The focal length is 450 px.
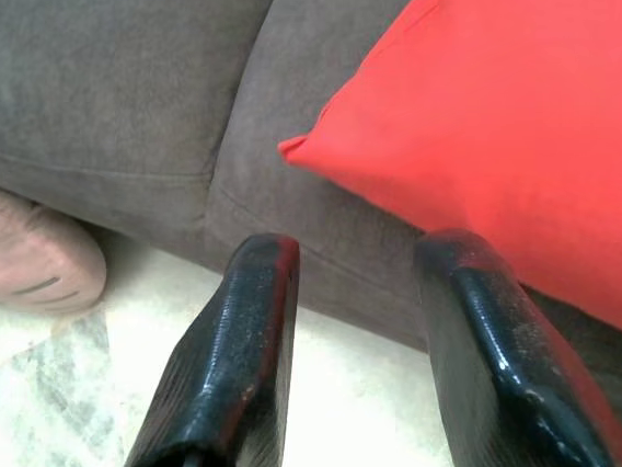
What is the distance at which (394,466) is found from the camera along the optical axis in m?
0.608

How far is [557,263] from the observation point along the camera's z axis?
16.4 cm

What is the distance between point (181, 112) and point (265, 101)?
2.64 inches

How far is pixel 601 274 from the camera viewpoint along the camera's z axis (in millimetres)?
157

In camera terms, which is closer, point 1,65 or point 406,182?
point 406,182

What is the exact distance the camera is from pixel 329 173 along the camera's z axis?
218 millimetres

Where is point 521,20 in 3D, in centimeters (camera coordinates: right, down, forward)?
(8.2, -8.2, 16.7)

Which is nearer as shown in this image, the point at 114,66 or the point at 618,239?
the point at 618,239

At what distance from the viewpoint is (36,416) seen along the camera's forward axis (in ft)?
2.454

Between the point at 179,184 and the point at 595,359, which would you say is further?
the point at 179,184

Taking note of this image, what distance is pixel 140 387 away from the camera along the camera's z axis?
72.5 cm

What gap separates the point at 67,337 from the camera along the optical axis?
78.2 cm

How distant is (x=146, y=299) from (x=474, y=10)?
0.717 meters

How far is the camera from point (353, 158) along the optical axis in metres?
0.205

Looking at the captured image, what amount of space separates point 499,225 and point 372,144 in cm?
6.5

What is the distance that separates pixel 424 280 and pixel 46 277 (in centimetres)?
66.8

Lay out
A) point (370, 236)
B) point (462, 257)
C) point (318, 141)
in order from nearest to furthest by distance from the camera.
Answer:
point (462, 257) < point (318, 141) < point (370, 236)

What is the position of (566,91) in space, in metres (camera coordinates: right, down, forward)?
(0.091, -0.050, 0.154)

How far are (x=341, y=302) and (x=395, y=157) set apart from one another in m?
0.156

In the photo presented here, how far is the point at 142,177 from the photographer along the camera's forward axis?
0.347m

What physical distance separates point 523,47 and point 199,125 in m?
0.233

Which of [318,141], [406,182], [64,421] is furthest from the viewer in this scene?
[64,421]

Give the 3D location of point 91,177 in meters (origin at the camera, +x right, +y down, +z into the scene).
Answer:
(-0.178, -0.046, 0.367)
